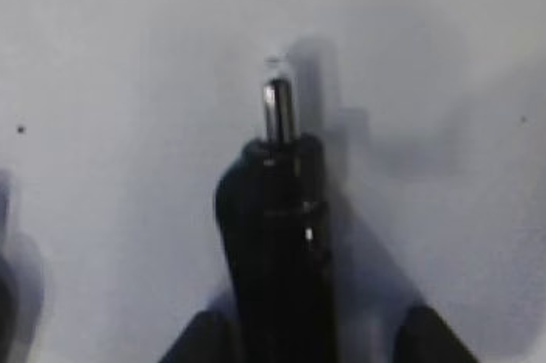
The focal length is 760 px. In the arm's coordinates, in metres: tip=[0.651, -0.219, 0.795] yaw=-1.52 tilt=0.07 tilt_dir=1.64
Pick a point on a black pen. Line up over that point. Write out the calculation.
Black pen: at (290, 343)
Spot straight below the gripper: (309, 332)
Error right in the image ≈ -0.003 m
Error up in the image ≈ 0.005 m
Image right, in the arm's axes = (cos(yaw), sin(yaw)) = (cos(-1.52), sin(-1.52)) = (0.051, -0.999)
Image up, in the arm's axes = (-sin(yaw), cos(yaw)) = (0.999, 0.051)
Move = error right × image right + error up × image up = -0.003 × (0.051, -0.999) + 0.005 × (0.999, 0.051) = (0.005, 0.003) m
Goal = tip + move = (0.651, -0.219) + (0.005, 0.003) = (0.656, -0.216) m
Distance to move = √(0.005² + 0.003²) = 0.006 m
Lined up to begin with (within 0.02 m)? 0.006 < 0.02, so yes
